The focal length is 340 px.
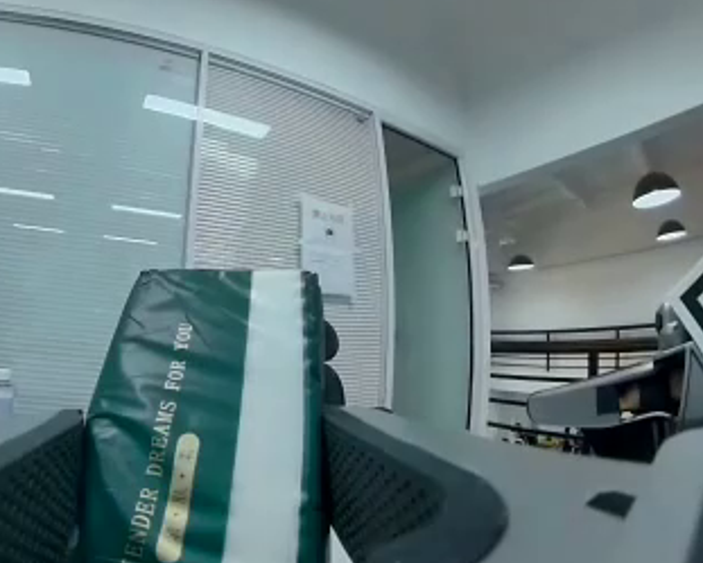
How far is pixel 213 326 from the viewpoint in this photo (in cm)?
9.2

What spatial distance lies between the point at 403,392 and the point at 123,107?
254.2cm

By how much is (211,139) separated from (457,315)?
2032 mm

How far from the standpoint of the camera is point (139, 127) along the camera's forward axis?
1.087 metres

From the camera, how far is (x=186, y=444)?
0.073m

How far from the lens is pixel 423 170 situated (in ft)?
8.846

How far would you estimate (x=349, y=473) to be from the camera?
8.5 cm

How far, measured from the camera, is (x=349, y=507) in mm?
85

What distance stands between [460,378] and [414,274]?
0.799 metres

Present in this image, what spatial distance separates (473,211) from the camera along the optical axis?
267.9 centimetres

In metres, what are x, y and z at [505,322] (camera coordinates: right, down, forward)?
(1.751, 0.458, 4.112)

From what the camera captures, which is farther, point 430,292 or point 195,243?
point 430,292

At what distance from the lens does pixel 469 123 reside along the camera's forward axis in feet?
9.276

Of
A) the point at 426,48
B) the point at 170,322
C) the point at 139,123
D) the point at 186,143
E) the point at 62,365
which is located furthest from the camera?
the point at 426,48

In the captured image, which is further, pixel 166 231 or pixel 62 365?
pixel 166 231

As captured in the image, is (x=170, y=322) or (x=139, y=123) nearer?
(x=170, y=322)

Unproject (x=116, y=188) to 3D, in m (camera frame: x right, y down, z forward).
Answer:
(-0.837, -0.347, 1.012)

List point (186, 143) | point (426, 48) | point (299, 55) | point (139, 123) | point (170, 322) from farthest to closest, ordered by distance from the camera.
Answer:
point (426, 48) > point (299, 55) > point (186, 143) > point (139, 123) > point (170, 322)

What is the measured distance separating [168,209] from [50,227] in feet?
1.499

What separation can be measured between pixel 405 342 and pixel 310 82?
1884 millimetres

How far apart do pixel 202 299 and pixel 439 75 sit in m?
3.229

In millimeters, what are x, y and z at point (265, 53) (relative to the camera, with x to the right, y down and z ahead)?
(-367, -1229, 1586)

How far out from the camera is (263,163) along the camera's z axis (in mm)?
1474
